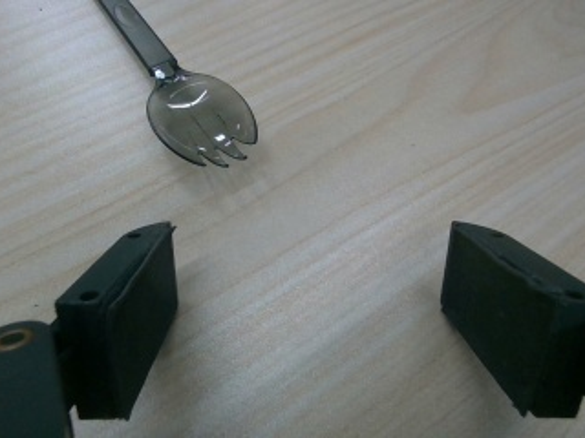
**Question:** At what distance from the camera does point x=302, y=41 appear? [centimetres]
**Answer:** 16.2 cm

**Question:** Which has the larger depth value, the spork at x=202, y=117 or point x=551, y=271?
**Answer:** The spork at x=202, y=117

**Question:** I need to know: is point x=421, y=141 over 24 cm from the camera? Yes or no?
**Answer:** No

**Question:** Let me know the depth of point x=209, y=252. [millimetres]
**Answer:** 114 mm

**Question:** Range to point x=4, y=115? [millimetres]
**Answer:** 135 mm

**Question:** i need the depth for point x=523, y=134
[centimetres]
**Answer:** 14.3 cm

